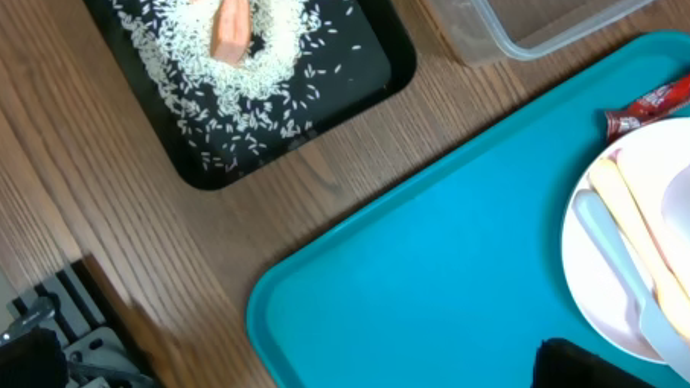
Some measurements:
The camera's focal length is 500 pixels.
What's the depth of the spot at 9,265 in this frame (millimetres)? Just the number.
364
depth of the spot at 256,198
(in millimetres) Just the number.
381
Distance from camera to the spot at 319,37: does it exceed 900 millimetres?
No
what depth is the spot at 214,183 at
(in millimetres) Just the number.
374
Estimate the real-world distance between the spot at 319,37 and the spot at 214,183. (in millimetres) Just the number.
137
